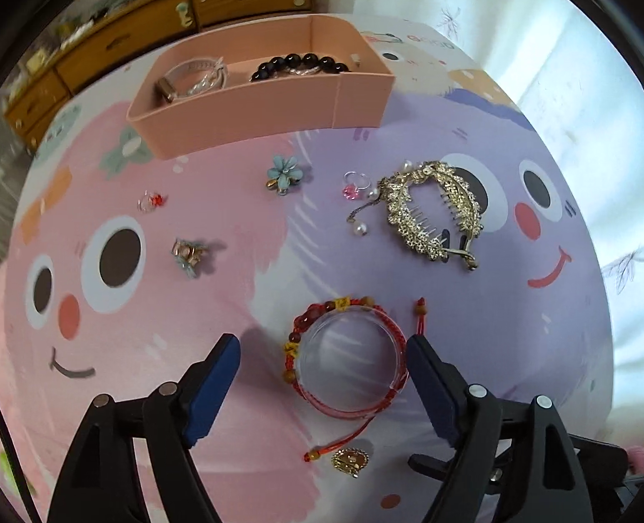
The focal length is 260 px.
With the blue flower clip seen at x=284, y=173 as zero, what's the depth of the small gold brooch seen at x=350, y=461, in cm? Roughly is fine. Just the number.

-4

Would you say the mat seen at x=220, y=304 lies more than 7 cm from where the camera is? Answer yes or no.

yes

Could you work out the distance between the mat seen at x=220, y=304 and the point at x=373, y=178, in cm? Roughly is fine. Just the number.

12

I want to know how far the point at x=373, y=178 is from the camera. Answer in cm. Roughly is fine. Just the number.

16

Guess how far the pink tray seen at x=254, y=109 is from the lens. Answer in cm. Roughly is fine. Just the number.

14

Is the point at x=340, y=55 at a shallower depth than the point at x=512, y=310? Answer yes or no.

no

